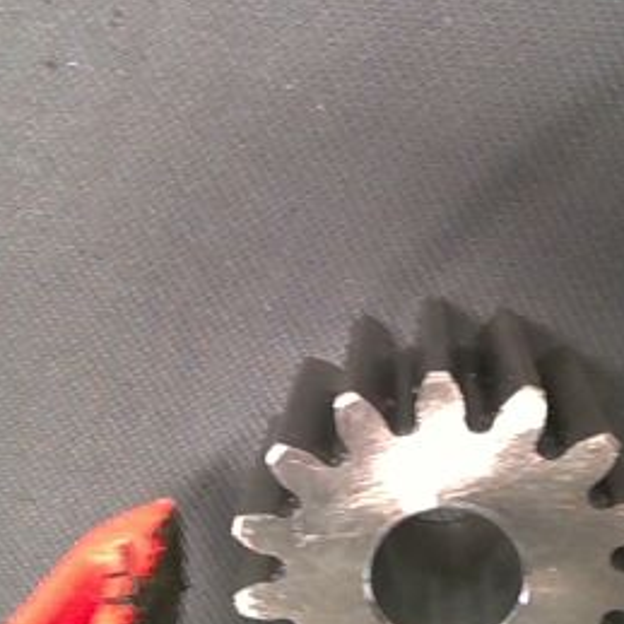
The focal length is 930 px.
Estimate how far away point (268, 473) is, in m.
0.097
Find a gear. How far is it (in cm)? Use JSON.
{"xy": [446, 584], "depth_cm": 10.3}
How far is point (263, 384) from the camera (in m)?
0.110
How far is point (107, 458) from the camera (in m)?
0.114
